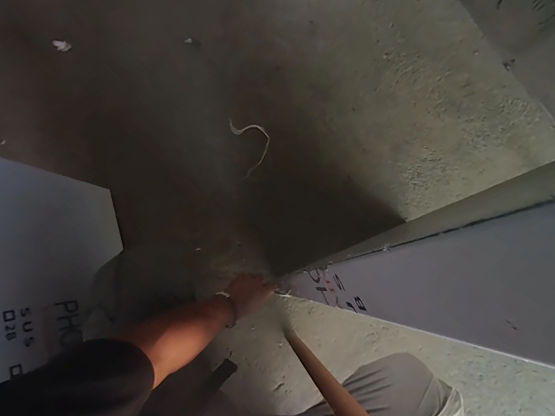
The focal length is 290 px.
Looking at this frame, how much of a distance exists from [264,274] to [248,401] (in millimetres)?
291

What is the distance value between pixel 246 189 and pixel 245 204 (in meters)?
0.042

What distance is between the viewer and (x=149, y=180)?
31.73 inches

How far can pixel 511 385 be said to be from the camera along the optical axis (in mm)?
729

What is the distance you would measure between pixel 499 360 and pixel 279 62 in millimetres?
1029

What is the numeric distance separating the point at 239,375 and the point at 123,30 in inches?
45.25

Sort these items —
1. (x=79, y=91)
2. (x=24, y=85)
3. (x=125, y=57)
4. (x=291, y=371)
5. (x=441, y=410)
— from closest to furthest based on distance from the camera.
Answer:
(x=441, y=410) < (x=291, y=371) < (x=24, y=85) < (x=79, y=91) < (x=125, y=57)

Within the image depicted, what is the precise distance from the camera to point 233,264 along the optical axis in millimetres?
768

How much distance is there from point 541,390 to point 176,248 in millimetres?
970

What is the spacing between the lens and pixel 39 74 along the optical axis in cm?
84.2

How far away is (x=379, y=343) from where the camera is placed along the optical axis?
74.3 cm

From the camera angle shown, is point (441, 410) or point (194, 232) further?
point (194, 232)

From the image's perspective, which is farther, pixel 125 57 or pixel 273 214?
pixel 125 57

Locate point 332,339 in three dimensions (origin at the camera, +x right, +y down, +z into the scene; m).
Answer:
(0.139, 0.333, 0.742)

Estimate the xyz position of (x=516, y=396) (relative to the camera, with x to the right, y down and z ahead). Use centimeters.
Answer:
(58.3, 45.9, 72.5)

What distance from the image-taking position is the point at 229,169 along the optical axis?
827 mm

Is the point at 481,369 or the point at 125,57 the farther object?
the point at 125,57

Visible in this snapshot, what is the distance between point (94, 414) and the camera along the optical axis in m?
0.236

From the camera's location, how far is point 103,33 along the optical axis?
976 millimetres

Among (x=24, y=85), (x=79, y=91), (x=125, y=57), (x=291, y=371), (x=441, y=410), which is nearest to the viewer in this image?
(x=441, y=410)

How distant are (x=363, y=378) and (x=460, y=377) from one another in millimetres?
389

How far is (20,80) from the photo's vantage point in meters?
0.796

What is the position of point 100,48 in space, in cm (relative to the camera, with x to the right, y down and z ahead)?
(-60.4, -54.5, 99.3)
